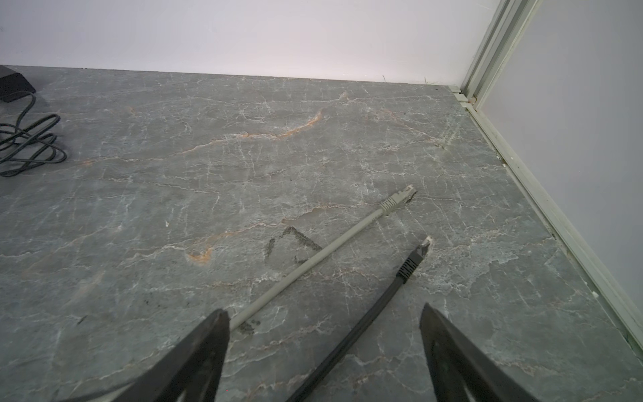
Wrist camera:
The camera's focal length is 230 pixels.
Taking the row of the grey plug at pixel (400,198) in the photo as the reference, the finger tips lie below it.
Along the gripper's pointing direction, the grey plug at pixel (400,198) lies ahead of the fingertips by 12.4 centimeters.
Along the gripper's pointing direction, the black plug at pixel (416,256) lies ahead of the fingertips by 7.3 centimeters.
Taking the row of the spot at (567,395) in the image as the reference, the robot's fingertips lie above it.
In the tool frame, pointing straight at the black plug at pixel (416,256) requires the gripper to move down.
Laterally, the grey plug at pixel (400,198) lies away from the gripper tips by 7.3 centimeters right.
